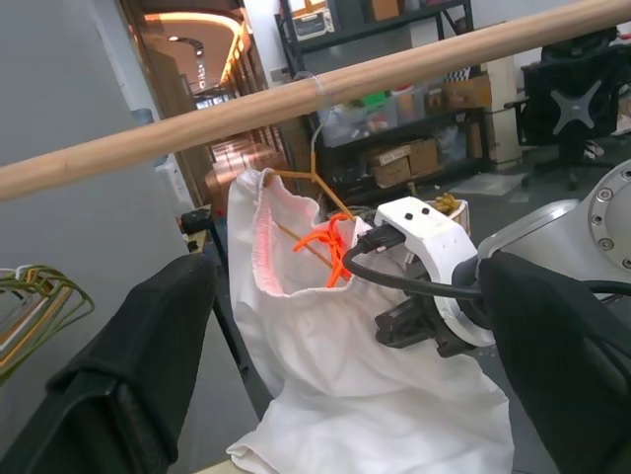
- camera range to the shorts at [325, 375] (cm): 35.4
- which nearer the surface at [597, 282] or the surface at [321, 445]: surface at [597, 282]
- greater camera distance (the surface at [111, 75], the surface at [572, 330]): surface at [111, 75]
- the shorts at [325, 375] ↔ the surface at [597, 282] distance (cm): 23.1
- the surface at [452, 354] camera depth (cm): 27.7
